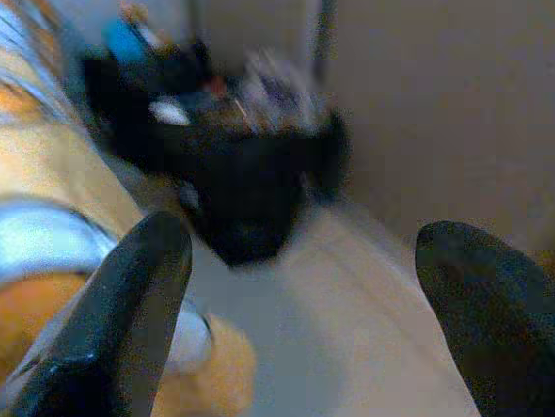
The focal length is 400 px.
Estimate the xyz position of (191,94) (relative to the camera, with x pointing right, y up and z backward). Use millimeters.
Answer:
(-226, 297, -1043)

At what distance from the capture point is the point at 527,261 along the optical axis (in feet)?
0.251

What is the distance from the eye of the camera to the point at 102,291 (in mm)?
66

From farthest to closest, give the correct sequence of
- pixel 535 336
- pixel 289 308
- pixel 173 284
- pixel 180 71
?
pixel 180 71, pixel 289 308, pixel 173 284, pixel 535 336

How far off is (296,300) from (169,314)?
0.800 m

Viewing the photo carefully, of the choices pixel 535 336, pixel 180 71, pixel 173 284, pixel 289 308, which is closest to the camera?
pixel 535 336

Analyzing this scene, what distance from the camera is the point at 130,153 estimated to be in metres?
0.962

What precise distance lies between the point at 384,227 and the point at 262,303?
0.343m

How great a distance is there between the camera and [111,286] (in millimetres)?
67

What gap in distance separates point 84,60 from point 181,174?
15.87 inches

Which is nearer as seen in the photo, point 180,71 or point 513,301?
point 513,301

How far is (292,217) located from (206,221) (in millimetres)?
193

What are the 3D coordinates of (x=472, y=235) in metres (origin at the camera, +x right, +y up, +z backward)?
(0.042, -0.006, -0.088)

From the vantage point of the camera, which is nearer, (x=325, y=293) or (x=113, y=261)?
(x=113, y=261)

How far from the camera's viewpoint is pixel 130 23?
3.423ft

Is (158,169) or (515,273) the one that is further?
(158,169)

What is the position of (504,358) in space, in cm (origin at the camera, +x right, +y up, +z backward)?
(3.9, -2.6, -7.1)

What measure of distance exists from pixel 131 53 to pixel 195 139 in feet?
1.133

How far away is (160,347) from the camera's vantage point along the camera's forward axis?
0.079 metres

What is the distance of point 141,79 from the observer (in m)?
0.959

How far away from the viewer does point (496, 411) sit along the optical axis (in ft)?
0.245

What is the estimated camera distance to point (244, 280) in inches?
35.10
